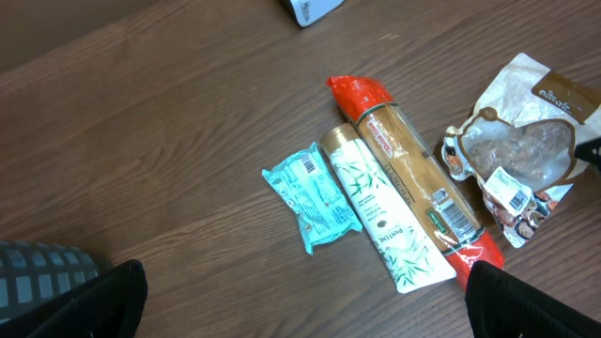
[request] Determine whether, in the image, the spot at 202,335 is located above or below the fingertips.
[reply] below
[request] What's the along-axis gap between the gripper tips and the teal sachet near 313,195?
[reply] roughly 261 mm
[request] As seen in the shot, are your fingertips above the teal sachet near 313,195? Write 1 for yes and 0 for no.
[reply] 0
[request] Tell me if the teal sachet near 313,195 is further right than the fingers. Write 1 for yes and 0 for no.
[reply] 1
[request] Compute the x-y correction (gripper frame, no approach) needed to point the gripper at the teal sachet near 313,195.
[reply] right by 14 mm; down by 126 mm
